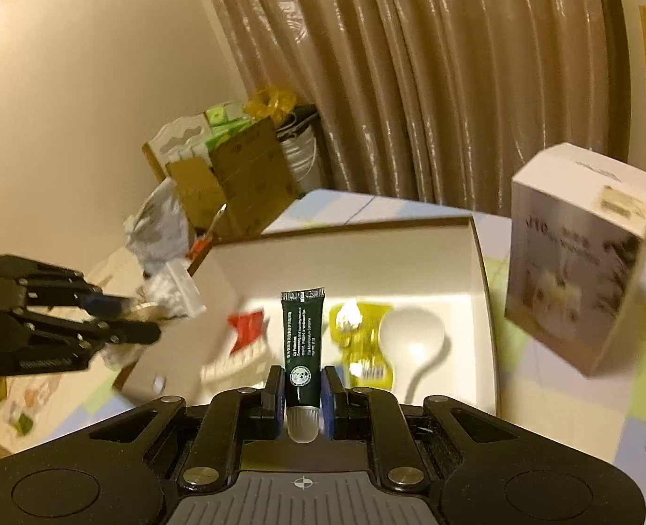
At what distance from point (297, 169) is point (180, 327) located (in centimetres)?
128.3

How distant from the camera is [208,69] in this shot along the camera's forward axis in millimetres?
1714

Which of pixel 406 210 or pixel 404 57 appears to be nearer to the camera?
pixel 406 210

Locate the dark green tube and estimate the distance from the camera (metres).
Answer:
(303, 342), 0.129 metres

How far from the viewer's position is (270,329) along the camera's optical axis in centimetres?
46.7

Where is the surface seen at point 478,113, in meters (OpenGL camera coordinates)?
(0.621, 0.601, -1.206)

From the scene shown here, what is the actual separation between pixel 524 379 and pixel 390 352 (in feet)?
0.50

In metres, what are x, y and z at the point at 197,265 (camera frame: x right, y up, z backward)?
(-0.165, -0.003, -0.440)

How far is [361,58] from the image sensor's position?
1310mm

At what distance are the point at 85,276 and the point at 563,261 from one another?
1.88m

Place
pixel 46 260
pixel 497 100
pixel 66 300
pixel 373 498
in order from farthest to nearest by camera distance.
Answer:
pixel 46 260 > pixel 497 100 > pixel 66 300 > pixel 373 498

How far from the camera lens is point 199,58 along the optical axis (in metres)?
1.65

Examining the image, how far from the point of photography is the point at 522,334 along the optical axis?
0.35 metres

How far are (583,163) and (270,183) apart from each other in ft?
4.18

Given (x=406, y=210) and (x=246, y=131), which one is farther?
(x=246, y=131)

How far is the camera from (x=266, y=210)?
4.638 feet

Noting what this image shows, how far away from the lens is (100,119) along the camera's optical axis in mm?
1346

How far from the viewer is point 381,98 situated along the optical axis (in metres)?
1.34
